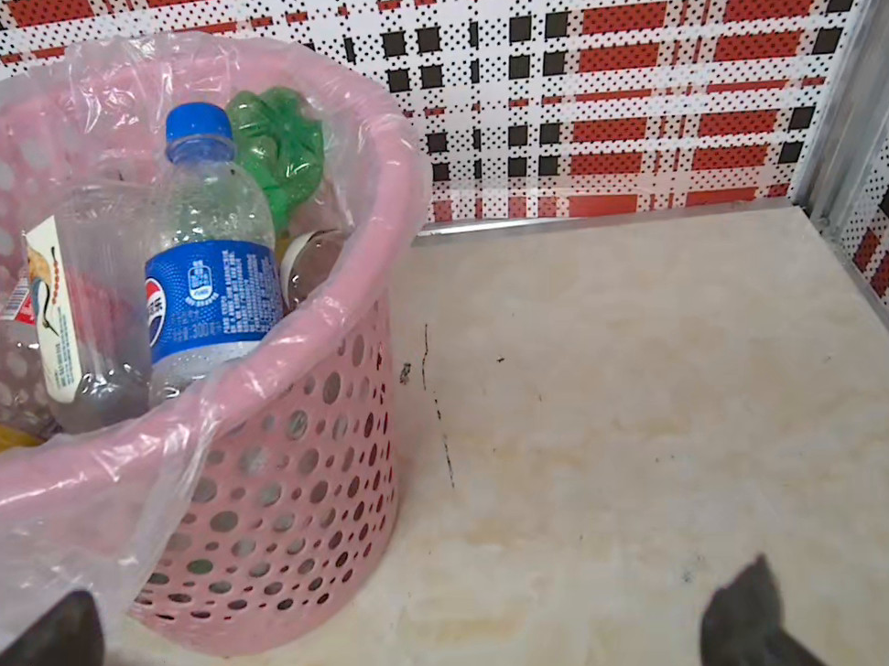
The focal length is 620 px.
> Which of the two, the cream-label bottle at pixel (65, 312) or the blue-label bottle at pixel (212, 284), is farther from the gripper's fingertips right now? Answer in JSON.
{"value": "cream-label bottle"}
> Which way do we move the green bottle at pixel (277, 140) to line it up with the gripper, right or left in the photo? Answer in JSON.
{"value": "right"}
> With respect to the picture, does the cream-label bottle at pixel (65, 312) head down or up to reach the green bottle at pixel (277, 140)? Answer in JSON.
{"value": "up"}
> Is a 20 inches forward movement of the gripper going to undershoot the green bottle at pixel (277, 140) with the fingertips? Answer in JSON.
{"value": false}
